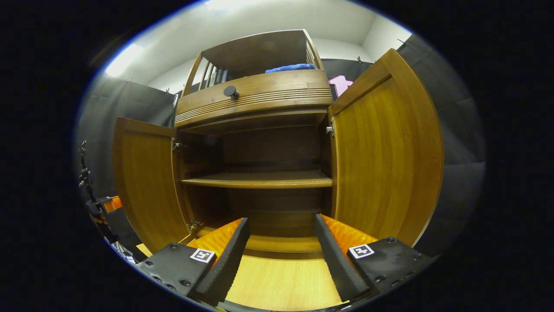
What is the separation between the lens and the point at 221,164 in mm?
781

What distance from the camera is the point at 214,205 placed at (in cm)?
66.7

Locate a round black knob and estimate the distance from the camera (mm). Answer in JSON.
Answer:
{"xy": [230, 91], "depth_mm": 351}

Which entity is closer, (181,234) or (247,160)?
(181,234)

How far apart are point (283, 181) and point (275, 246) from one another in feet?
1.043

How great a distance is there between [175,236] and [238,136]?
680 millimetres

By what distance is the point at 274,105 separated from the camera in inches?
14.46

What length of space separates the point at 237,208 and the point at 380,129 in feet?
2.911

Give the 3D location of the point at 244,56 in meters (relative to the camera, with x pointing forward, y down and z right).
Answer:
(0.568, -0.665, -0.191)

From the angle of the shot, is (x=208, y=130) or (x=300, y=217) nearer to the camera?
(x=208, y=130)

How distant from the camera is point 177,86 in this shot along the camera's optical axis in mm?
1001

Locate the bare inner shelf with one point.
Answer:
(259,179)

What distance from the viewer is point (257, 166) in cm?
77.9

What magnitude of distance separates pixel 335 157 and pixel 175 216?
0.612 m

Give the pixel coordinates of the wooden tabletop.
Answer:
[281,281]

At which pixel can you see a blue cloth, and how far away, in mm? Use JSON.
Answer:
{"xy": [290, 67], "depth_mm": 392}

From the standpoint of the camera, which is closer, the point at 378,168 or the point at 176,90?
the point at 378,168

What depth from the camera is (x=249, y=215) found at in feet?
2.541

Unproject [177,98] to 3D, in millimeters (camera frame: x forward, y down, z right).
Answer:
(976, -692, -1004)

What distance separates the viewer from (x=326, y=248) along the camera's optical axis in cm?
8.9

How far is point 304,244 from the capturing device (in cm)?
45.6

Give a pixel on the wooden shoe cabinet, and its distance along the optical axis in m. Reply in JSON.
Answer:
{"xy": [259, 100], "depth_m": 0.376}
